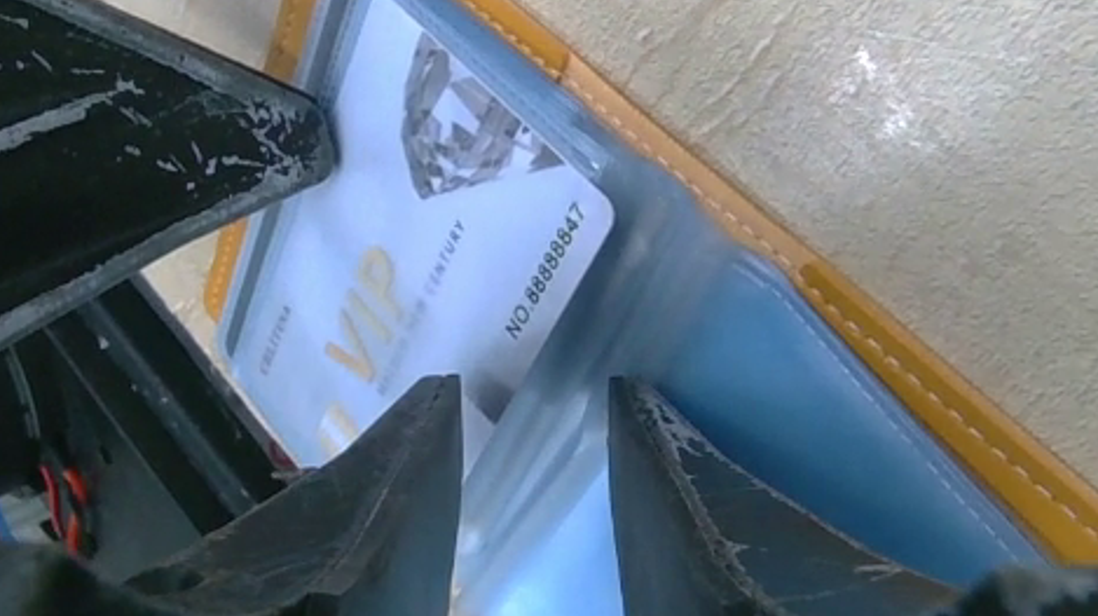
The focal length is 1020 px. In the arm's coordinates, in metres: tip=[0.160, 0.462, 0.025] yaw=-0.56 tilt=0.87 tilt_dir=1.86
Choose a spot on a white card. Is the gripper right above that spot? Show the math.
White card: at (436, 249)
Where the gripper would land: (560, 393)
Offset right in the image ≈ -0.022 m
Offset up in the image ≈ 0.019 m
Image right, in the arm's axes = (cos(yaw), sin(yaw)) = (cos(-0.56), sin(-0.56)) = (0.847, -0.531)
Image up, in the arm's axes = (-sin(yaw), cos(yaw)) = (0.531, 0.847)
Move = offset right · image right + offset up · image up = -0.022 · (0.847, -0.531) + 0.019 · (0.531, 0.847) = (-0.009, 0.028) m
Target = tip + move = (0.160, 0.462) + (-0.009, 0.028) = (0.151, 0.490) m
Distance to move = √((-0.009)² + 0.028²) = 0.029 m
Lined up (within 0.02 m)? 0.029 ≥ 0.02, so no
